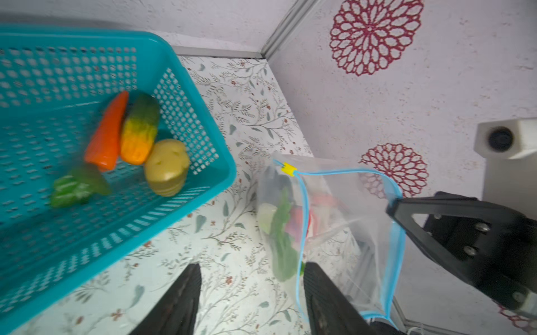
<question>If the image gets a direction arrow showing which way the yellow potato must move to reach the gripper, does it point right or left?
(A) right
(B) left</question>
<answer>A</answer>
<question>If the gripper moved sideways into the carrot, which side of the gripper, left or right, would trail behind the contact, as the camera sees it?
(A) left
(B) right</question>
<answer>B</answer>
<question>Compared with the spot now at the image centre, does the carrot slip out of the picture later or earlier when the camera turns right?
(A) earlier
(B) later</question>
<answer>A</answer>
